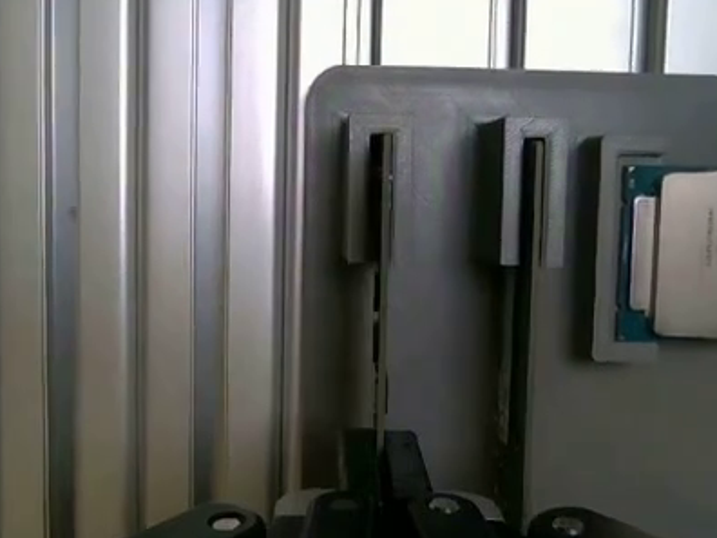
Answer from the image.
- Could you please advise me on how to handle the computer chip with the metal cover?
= Hold it gently by its edges and avoid touching any of its contacts.
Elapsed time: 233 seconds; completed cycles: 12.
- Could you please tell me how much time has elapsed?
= 233 seconds.
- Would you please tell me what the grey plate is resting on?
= The ridged, silvery surface.
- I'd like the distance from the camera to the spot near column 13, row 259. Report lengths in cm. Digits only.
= 18.7
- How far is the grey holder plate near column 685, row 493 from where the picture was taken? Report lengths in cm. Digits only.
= 20.4
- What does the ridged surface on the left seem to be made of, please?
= It seems to be made of metal, possibly aluminium.
